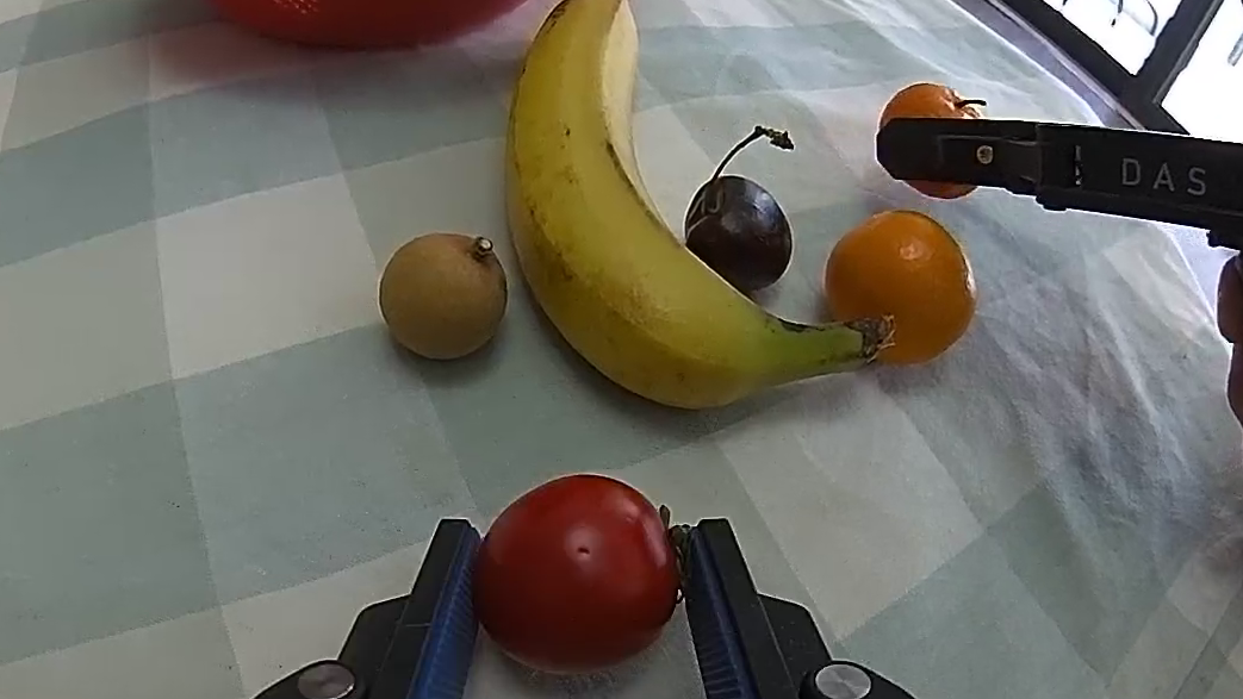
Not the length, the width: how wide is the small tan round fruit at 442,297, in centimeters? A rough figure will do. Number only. 3
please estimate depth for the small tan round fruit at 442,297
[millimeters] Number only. 152
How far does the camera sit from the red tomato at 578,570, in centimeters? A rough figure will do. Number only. 11
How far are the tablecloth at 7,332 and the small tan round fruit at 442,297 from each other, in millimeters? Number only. 117
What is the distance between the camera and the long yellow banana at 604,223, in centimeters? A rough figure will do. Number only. 16
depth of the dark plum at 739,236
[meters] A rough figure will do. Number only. 0.18
